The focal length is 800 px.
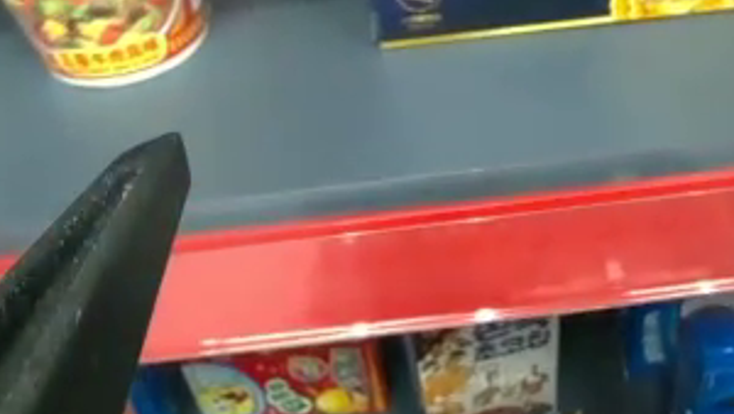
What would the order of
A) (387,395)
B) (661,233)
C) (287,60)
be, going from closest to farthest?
(661,233) → (287,60) → (387,395)

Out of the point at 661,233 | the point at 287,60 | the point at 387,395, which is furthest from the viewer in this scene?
the point at 387,395

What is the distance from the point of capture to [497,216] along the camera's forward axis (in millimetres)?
241

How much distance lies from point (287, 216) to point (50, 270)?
154 millimetres

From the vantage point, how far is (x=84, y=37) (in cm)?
29.4

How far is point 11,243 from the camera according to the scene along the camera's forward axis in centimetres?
25.7

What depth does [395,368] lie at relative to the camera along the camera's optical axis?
2.075ft

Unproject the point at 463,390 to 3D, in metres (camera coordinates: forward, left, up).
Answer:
(0.559, -0.069, -0.129)

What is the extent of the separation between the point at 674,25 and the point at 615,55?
0.032m

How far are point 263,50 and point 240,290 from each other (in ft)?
0.357

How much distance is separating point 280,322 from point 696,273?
13.2 cm

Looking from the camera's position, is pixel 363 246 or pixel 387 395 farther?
pixel 387 395

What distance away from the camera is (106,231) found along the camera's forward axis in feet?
0.340

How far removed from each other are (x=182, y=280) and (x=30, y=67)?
0.133 meters

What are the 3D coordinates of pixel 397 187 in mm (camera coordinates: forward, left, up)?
(248, -10, 6)

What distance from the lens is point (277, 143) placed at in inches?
10.64

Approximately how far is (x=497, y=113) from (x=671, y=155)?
0.059 metres

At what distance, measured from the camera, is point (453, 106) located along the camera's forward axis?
27.5 centimetres

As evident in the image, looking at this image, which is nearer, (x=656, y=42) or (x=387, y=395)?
(x=656, y=42)

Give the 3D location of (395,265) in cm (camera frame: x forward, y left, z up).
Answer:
(24.5, -0.9, -1.8)

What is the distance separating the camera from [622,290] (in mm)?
248

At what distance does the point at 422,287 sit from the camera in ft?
0.812
